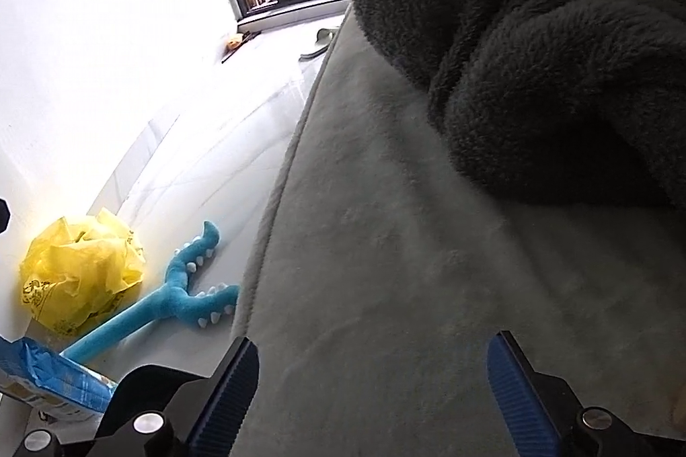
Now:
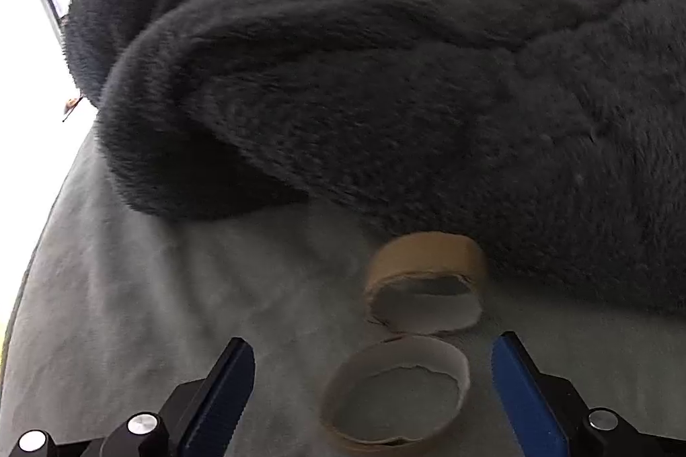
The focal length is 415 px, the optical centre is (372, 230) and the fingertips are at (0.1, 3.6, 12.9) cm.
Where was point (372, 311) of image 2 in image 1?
out of view
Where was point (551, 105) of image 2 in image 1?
out of view
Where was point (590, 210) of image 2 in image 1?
out of view
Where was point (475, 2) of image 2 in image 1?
out of view
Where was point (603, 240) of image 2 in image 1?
out of view
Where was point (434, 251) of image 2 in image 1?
out of view
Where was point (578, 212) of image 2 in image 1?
out of view
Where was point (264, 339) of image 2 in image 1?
[621, 332]
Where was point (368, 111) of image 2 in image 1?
out of view
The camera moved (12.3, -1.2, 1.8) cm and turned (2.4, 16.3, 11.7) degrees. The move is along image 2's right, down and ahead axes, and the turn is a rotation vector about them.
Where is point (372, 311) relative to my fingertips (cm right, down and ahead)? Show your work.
Match in image 1: out of view, so can't triangulate
Depth ≈ 16.6 cm
Right of the camera = (x − centre x) × depth ÷ focal length = (372 − 372) × 16.6 ÷ 415 = 0.0 cm
Down from the camera = (y − centre y) × depth ÷ focal length = (311 − 230) × 16.6 ÷ 415 = 3.2 cm
From the fingertips = (right, down, depth) − fingertips = (0.0, 3.2, 16.6) − (0.1, 3.6, 12.9) = (-0.1, -0.4, 3.7) cm
Between the fingers? no
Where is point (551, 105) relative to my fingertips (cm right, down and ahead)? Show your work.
Match in image 1: out of view, so can't triangulate
Depth ≈ 15.2 cm
Right of the camera ≈ 7.3 cm
Down from the camera ≈ -5.1 cm
From the fingertips = (right, down, depth) − fingertips = (7.3, -5.1, 15.2) − (0.1, 3.6, 12.9) = (7.2, -8.7, 2.3) cm
Between the fingers? no
